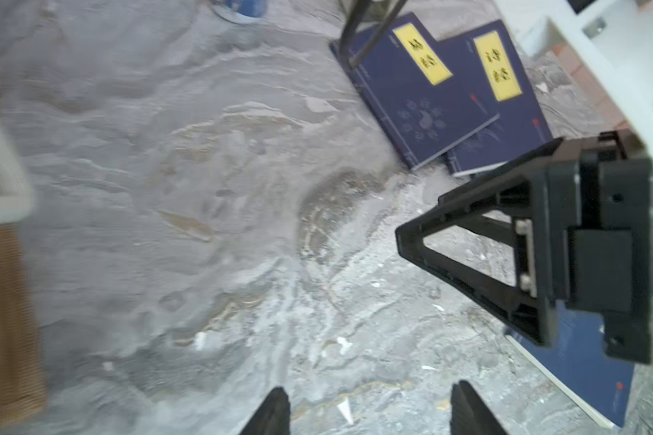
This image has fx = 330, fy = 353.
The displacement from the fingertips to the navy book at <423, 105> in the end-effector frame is 6.4 cm right, 1.3 cm up and 34.6 cm forward.
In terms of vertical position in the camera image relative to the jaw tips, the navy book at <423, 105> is further up.
